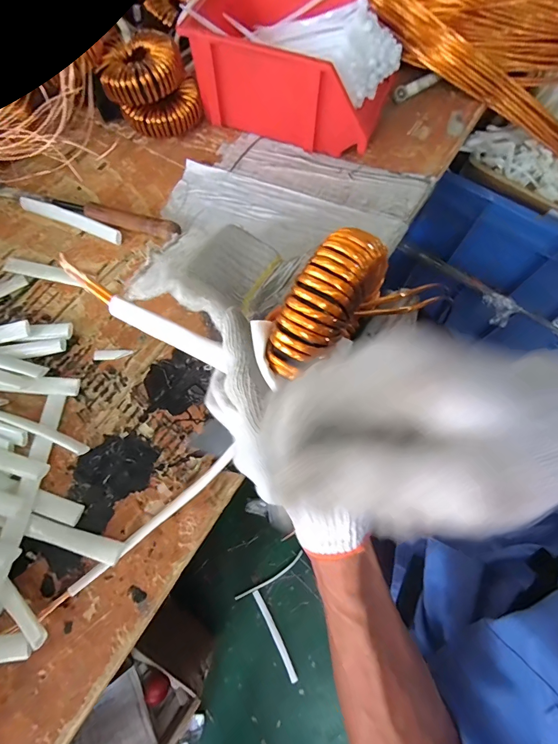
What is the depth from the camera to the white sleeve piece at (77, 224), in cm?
45.9
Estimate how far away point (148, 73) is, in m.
0.462
